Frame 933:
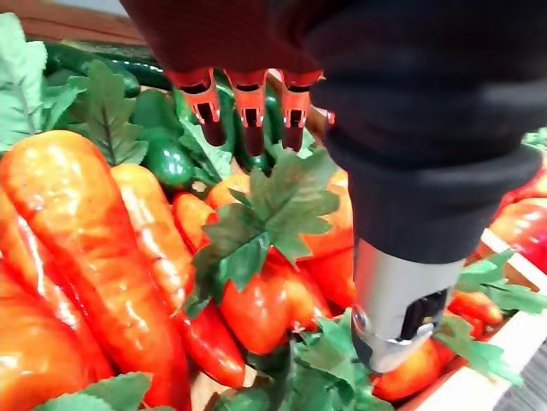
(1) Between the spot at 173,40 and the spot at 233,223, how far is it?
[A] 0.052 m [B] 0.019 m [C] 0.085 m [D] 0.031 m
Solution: [C]
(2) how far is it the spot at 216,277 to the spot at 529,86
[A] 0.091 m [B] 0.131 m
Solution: [B]
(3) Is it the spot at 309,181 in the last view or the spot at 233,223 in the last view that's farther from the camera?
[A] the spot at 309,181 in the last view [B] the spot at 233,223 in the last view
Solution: [B]
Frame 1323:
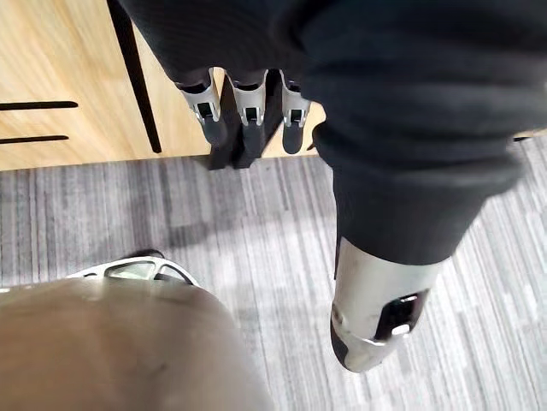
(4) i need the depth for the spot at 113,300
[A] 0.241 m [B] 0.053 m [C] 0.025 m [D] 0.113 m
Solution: [D]
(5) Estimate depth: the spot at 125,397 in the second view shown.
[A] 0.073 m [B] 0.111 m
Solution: [A]
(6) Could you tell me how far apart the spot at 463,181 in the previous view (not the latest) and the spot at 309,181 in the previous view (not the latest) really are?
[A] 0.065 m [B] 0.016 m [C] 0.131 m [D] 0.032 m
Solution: [A]
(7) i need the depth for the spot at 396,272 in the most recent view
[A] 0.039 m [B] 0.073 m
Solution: [B]
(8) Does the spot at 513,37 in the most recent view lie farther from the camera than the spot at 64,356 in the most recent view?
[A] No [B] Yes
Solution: [A]
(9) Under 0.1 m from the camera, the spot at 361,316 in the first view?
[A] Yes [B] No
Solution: [A]
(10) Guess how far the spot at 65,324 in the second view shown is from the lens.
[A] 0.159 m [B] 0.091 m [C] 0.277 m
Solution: [B]
